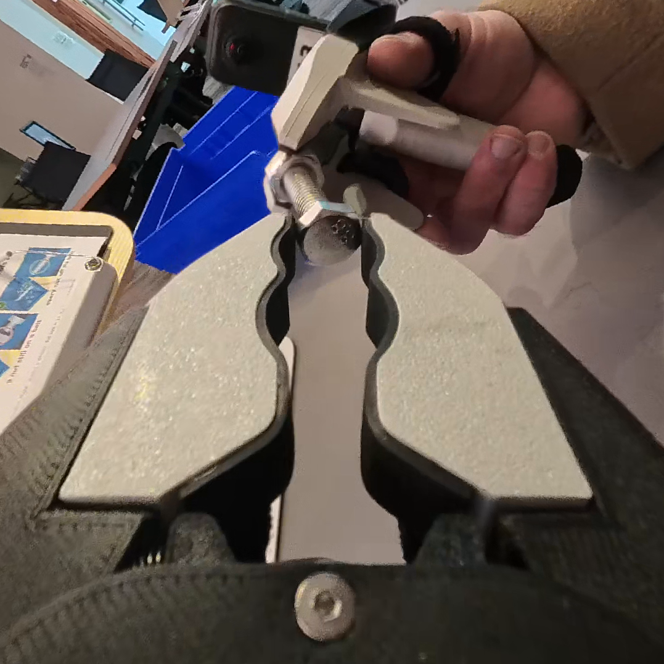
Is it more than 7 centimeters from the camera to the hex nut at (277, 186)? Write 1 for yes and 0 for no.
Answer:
1
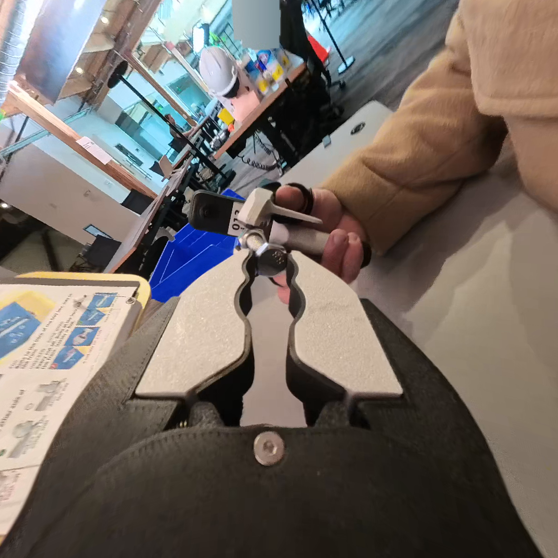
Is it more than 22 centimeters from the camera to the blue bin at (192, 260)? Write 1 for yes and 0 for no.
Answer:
1
